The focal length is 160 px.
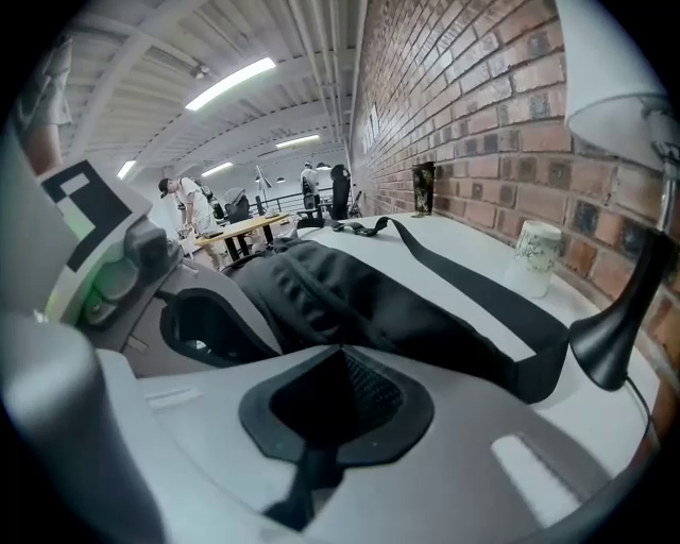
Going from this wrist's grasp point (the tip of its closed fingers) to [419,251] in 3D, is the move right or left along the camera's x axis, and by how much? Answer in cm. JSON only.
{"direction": "right", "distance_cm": 14.7}

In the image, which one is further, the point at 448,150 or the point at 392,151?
the point at 392,151

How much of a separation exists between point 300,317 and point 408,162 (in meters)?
0.94

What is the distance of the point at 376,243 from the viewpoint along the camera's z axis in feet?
1.19

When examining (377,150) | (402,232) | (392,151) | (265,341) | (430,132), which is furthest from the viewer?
(377,150)

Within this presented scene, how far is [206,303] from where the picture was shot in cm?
10.1

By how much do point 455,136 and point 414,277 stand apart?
0.49 metres

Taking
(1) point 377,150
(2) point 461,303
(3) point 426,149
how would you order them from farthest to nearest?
(1) point 377,150
(3) point 426,149
(2) point 461,303

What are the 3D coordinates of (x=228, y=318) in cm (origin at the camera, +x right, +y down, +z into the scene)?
(-8.8, 3.9, 10.7)

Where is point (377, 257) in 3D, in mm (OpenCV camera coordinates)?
(68, -20, 298)

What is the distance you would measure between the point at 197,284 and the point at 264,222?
126.8cm

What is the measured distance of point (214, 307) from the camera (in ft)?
0.34

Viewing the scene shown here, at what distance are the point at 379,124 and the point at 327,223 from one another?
3.937 feet

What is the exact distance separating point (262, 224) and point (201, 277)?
1.21 m

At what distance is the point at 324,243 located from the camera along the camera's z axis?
416 mm

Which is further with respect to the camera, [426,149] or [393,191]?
[393,191]

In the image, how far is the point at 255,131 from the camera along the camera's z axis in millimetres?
3041

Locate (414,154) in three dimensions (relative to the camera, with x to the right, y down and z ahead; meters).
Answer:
(0.354, -0.551, 0.645)

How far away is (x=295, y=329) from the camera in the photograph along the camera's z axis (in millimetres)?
127

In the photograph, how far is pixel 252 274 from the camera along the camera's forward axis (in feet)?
0.59

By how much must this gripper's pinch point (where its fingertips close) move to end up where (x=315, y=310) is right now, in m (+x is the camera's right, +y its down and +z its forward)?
(-0.014, -0.019, 0.018)

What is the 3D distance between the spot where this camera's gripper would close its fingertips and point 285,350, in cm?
4.5

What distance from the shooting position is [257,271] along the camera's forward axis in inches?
6.98

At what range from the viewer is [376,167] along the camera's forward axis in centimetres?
153.5

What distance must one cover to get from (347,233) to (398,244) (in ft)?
0.58

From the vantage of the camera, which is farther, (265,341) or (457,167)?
(457,167)
